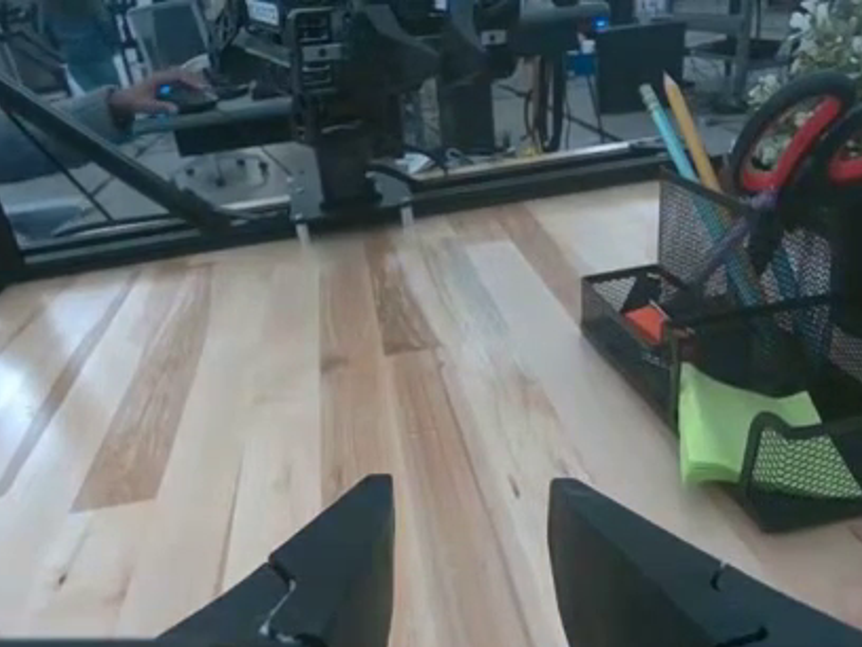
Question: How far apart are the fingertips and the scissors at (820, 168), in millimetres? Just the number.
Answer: 300

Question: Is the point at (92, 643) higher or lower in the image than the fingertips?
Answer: lower

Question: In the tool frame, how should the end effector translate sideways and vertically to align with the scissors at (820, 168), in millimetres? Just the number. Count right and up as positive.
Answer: 181, 39

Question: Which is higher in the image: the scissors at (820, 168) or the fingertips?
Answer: the scissors at (820, 168)

